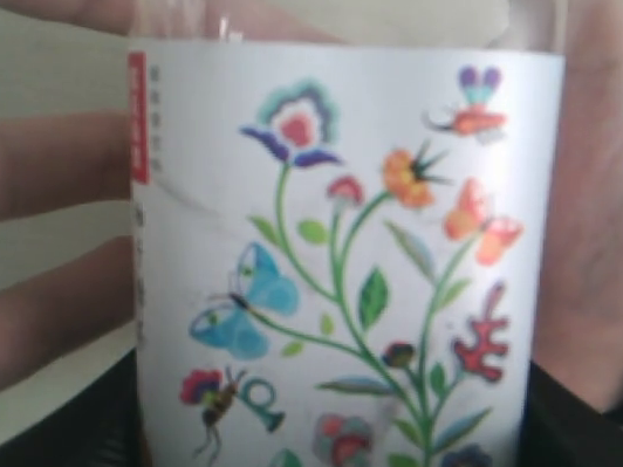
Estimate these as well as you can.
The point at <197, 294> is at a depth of 2.9 inches.
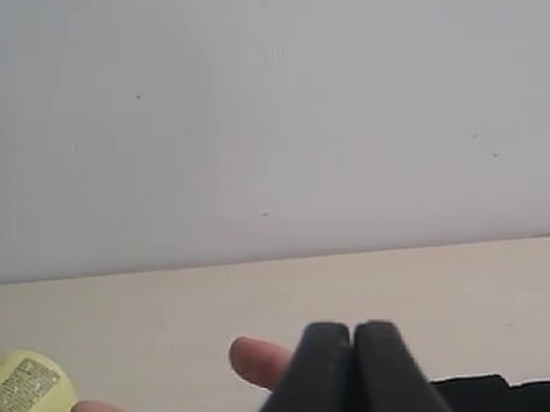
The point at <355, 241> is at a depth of 28.3 inches.
